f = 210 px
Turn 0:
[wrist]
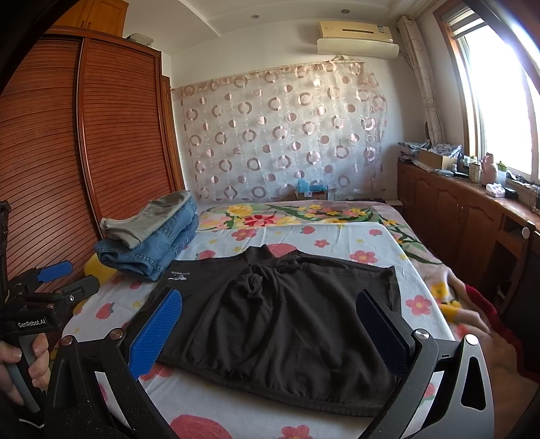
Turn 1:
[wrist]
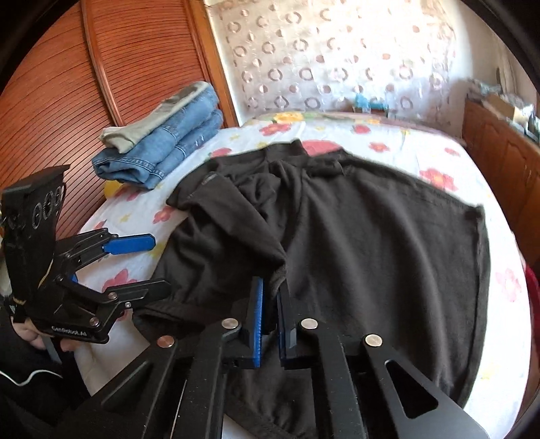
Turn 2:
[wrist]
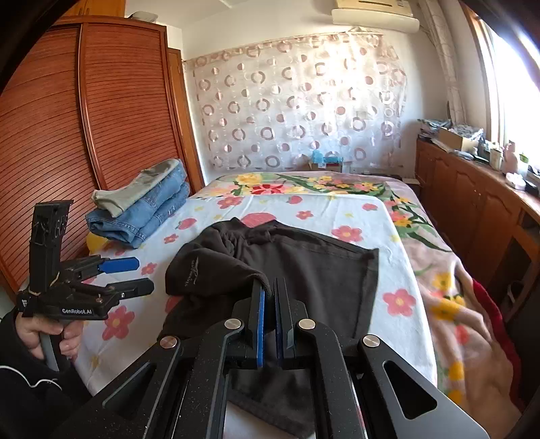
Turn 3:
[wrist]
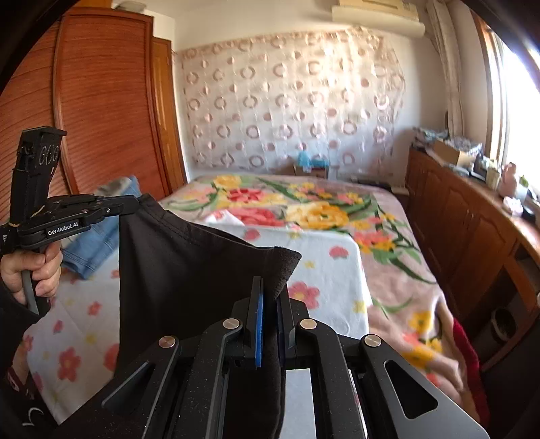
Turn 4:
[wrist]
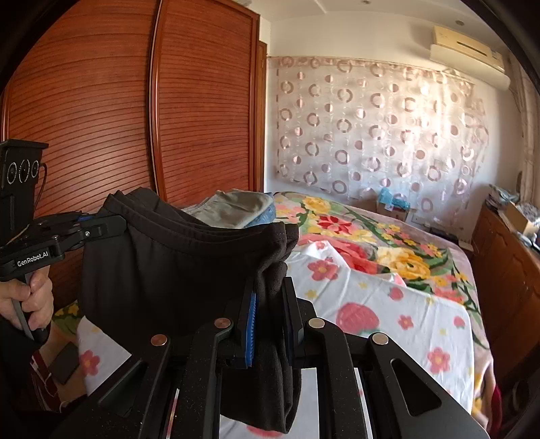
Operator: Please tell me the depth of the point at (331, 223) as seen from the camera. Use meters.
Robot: Roughly 1.10 metres.
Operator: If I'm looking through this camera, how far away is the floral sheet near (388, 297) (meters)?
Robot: 0.30 metres.
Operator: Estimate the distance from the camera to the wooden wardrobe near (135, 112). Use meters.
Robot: 0.63 metres, roughly.
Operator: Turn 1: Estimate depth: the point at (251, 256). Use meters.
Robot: Looks like 0.17 metres.
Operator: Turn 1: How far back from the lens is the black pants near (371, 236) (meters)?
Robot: It's 0.18 metres away.
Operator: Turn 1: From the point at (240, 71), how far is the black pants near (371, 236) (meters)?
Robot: Roughly 2.09 metres.
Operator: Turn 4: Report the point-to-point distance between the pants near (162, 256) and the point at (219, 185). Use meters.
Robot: Close to 1.15 metres.
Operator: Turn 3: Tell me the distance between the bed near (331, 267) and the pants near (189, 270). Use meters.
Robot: Estimated: 0.24 metres.
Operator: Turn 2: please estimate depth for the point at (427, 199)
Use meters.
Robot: About 1.36 metres.
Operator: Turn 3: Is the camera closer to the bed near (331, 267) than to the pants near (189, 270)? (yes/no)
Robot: no
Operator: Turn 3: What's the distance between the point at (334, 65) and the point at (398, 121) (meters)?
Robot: It's about 0.71 metres.
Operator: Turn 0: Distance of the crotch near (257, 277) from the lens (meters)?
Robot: 0.31 metres or so.
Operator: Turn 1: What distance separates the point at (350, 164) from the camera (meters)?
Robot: About 0.26 metres.
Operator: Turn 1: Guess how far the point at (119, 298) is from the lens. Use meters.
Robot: It's about 0.12 metres away.
